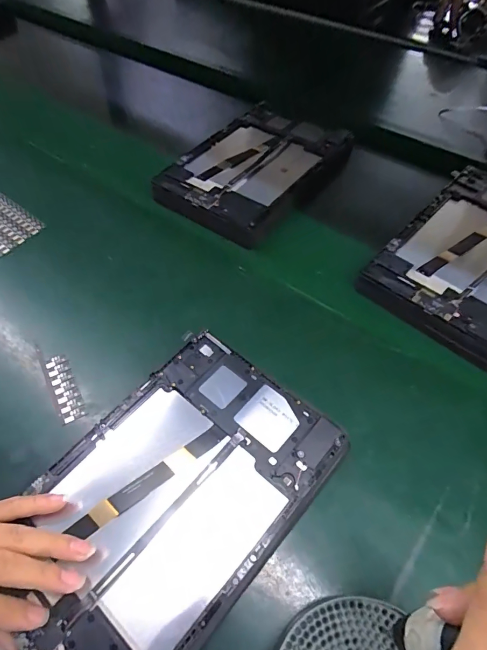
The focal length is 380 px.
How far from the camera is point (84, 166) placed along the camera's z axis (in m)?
0.556

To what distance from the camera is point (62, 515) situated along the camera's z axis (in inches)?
9.75

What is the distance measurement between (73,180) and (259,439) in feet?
1.641

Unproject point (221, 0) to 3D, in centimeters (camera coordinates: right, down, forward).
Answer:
(-5.7, -75.2, 97.4)

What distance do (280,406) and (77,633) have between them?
0.655 feet

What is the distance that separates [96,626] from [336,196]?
1.773 ft

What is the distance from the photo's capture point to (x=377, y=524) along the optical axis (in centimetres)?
27.3

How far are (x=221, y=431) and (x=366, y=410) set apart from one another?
12.4 centimetres

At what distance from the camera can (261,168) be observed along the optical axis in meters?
0.504

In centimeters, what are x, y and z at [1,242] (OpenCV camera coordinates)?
(-28.0, -9.2, 42.7)

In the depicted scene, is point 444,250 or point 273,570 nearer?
point 273,570

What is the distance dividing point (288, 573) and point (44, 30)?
1079 millimetres

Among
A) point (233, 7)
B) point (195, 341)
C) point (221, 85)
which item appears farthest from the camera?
point (233, 7)

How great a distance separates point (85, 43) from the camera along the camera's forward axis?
2.605ft

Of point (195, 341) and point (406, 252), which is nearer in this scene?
point (195, 341)

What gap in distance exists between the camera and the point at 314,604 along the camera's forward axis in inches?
9.25

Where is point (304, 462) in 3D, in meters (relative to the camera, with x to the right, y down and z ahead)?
(0.044, 0.102, 0.272)

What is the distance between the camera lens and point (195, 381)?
1.005 feet

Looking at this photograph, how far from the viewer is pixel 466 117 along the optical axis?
0.647 m

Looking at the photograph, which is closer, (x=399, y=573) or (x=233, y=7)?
(x=399, y=573)

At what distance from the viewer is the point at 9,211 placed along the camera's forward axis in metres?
0.455

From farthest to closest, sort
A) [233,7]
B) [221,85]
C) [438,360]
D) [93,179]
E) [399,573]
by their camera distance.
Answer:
[233,7], [221,85], [93,179], [438,360], [399,573]

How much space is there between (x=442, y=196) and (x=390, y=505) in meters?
0.358
